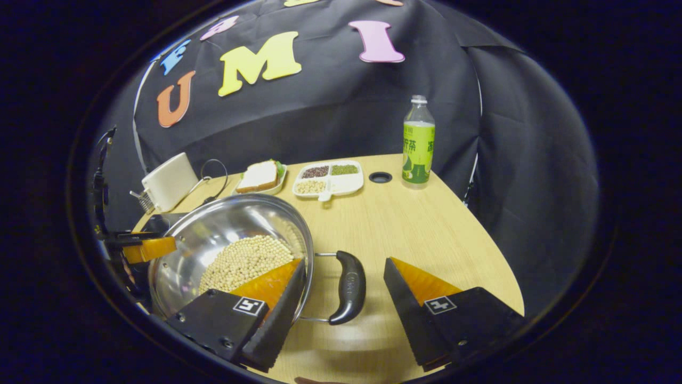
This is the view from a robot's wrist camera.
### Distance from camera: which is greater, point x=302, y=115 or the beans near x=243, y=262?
point x=302, y=115

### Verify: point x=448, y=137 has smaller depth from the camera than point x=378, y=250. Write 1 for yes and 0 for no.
0

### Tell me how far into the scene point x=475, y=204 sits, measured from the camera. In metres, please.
approximately 0.695 m

